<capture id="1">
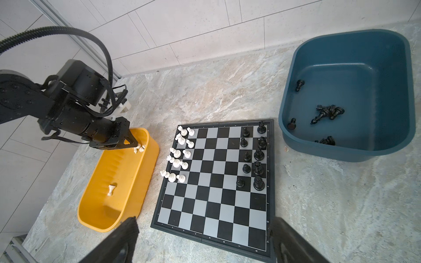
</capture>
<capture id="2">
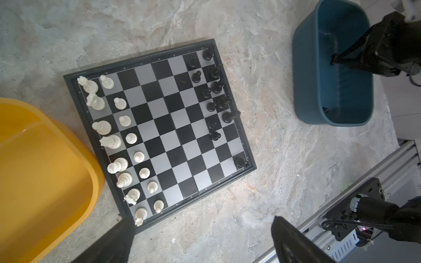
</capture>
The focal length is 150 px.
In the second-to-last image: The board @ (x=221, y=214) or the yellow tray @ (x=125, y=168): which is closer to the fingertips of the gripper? The board
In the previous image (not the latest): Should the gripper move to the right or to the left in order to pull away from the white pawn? Right
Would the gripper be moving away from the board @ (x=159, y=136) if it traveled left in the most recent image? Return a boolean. False
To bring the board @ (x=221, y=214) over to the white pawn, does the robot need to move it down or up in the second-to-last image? Up
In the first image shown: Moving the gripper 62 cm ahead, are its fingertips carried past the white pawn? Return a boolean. True
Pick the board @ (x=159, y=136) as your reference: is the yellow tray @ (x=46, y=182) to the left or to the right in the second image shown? Left
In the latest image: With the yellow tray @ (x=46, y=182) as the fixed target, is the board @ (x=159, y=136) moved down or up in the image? Down
